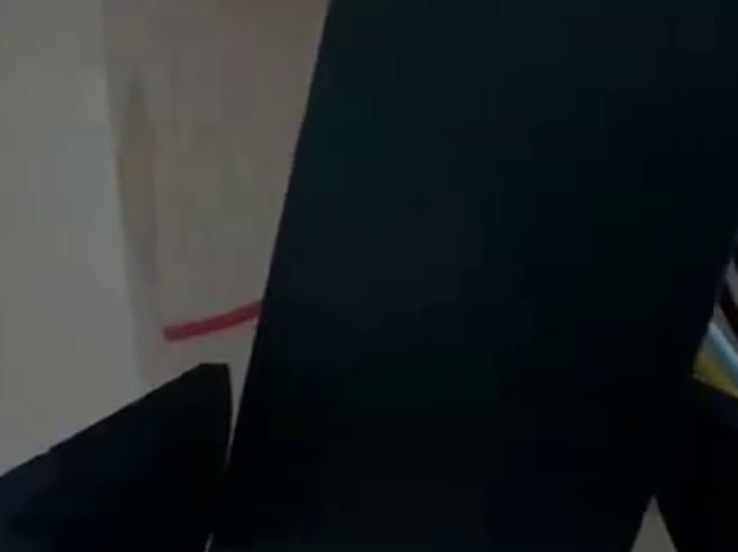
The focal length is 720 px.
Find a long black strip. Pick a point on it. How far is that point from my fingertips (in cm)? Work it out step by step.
Where the fingertips would meet: pixel (435, 399), depth ≈ 10.9 cm
Long black strip: pixel (572, 9), depth ≈ 7.5 cm
Forward = object depth - fingertip depth = 7.5 - 10.9 = -3.4 cm
Right of the fingertips ≈ 1.1 cm
Down from the fingertips ≈ -4.6 cm
Distance = √(forward² + right² + down²) = √((-3.4)² + 1.1² + (-4.6)²) = 5.8 cm
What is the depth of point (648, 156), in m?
0.076
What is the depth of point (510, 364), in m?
0.081
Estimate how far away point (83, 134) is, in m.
0.167
